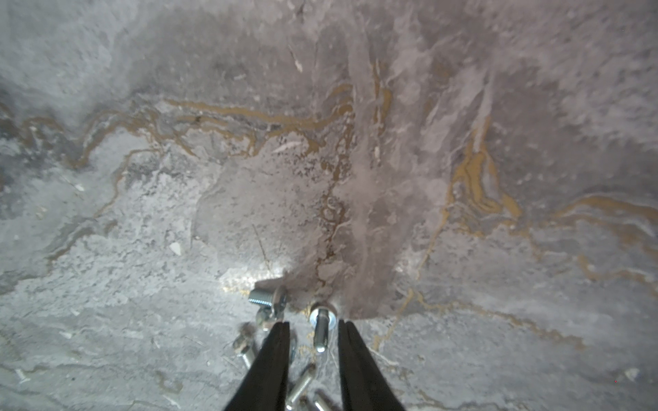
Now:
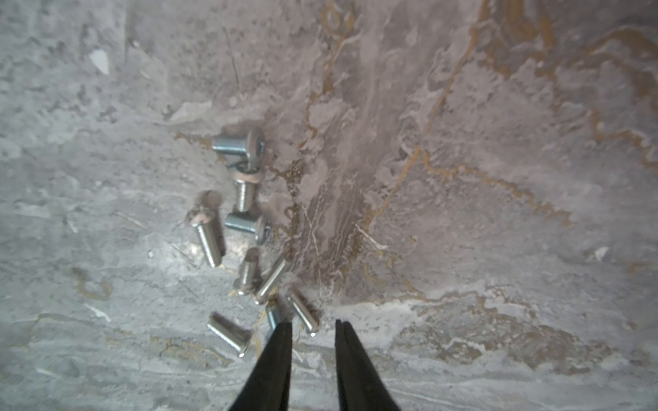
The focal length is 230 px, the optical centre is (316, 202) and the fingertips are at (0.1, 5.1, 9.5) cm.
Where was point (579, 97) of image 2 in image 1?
[560, 247]
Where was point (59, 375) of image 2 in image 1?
out of view
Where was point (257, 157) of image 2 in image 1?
[281, 303]
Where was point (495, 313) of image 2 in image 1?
out of view
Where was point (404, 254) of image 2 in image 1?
[415, 369]
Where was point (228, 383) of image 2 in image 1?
out of view
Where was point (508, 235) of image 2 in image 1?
[517, 356]
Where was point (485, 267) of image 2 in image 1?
[500, 383]
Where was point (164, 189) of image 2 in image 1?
[217, 321]
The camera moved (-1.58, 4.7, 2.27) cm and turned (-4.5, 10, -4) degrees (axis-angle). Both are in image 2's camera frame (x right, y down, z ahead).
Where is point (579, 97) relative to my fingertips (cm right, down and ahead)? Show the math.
Match in image 1: (560, 247)
Lens distortion: small
Without the rotation = (560, 247) rotated by (4.5, -10, 4) degrees = (483, 236)
Disparity in y = 236 - 97 = 139 px
Pixels from centre = 236 - 202 = 34 px
Depth = (focal length * move down - pixels from centre * move ahead) / disparity = (230 * 4.7 - 34 * 2.27) / 139 = (1081 - 77.18) / 139 = 1003.82 / 139 = 7.2 cm
Right of the camera: about 8.3 cm
Down from the camera: about -3.1 cm
Offset = (right, down, depth) - fingertips = (8.3, -3.1, 7.2) - (0.1, 5.1, 9.5) = (8.2, -8.2, -2.3) cm
Would closing now pinch that exact spot? no
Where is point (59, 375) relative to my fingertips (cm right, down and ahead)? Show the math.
Match in image 1: out of view, so can't triangulate
Estimated depth: about 11.9 cm
Right of the camera: about -13.3 cm
Down from the camera: about 8.4 cm
Offset = (right, down, depth) - fingertips = (-13.3, 8.4, 11.9) - (0.1, 5.1, 9.5) = (-13.4, 3.3, 2.4) cm
Would closing now pinch that exact spot? no
